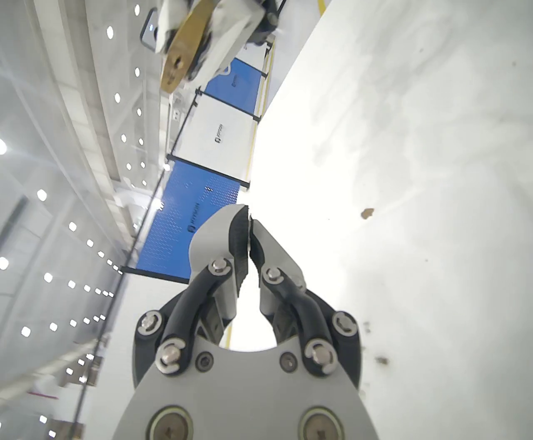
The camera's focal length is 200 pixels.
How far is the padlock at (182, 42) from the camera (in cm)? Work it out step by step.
Actual size ≈ 1.3 cm
Edge pixels: (173, 39), (198, 50)
Size in pixels = √((198 − 173)² + (50 − 39)²) = 27 px
Distance from the camera = focal length × actual size / size in pixels = 200 × 1.3 / 27 = 9.6 cm
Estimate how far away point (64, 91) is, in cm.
286.8
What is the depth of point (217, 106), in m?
3.260
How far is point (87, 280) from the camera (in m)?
4.367
